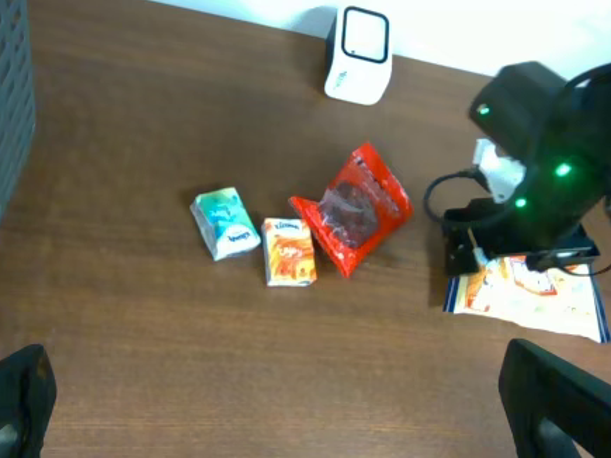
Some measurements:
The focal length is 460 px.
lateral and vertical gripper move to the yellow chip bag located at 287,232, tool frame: right 6 mm, then down 180 mm
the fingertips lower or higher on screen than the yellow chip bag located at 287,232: lower
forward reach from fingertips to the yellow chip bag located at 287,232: 375 mm
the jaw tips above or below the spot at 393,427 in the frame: above
